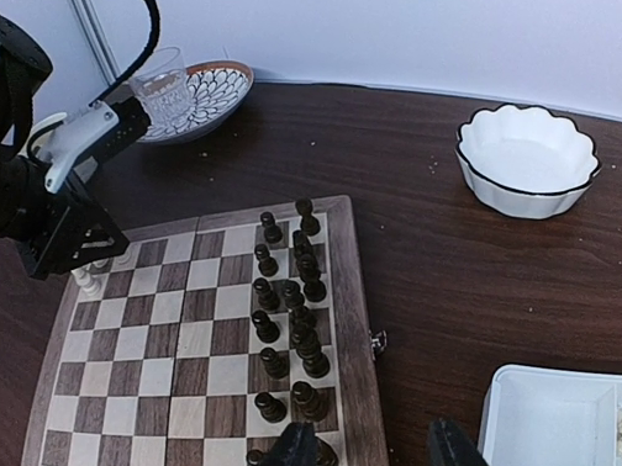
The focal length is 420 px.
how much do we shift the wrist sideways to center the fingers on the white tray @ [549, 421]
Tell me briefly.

My estimate is 12.1 centimeters to the right.

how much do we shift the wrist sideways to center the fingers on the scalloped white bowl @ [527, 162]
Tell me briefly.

My estimate is 16.4 centimeters to the right.

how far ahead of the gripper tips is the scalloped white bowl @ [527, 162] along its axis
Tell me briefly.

33.4 centimeters along the approach axis.

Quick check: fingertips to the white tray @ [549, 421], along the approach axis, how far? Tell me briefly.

10.2 centimeters along the approach axis.

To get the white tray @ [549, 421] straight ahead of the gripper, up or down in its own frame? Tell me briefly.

It's down in the gripper's frame.

